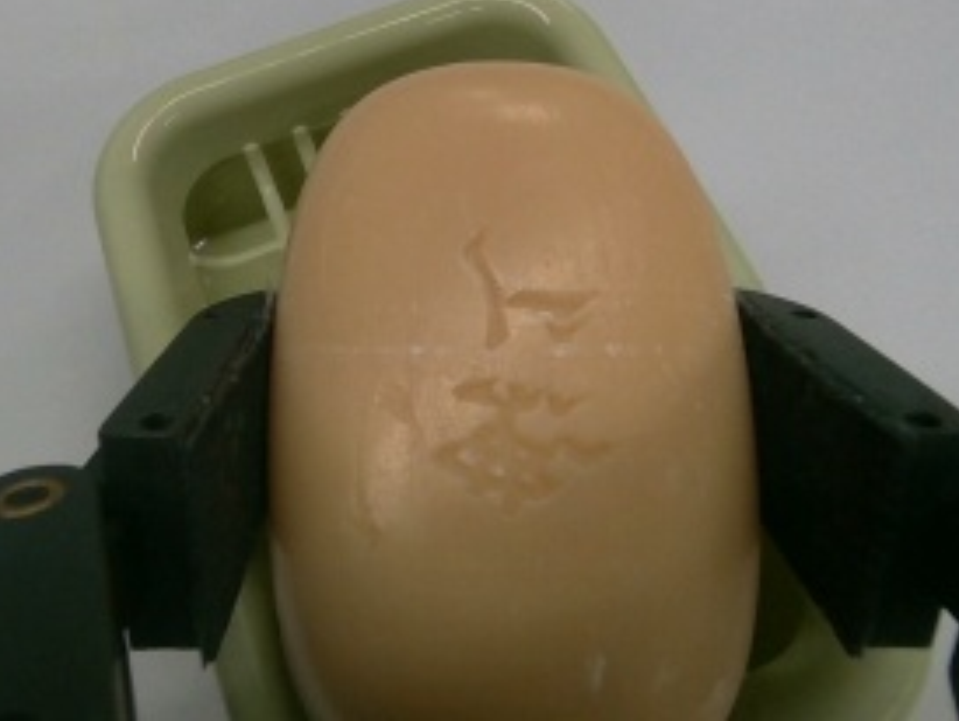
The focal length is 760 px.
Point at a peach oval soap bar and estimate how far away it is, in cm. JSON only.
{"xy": [512, 495], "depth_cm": 7.0}
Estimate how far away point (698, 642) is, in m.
0.07
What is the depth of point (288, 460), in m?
0.08
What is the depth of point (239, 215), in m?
0.13
